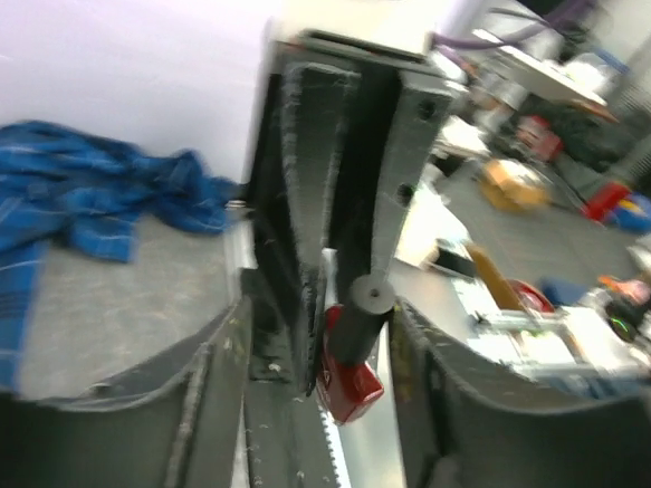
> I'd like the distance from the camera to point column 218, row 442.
I'd estimate 0.097 meters.
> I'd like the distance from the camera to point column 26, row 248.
I'd estimate 0.549 meters.
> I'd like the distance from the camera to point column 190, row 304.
I'd estimate 0.655 meters.
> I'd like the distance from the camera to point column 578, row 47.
I'd estimate 3.816 meters.
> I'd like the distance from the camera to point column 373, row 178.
I'd estimate 0.180 meters.
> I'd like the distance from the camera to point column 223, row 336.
I'd estimate 0.105 meters.
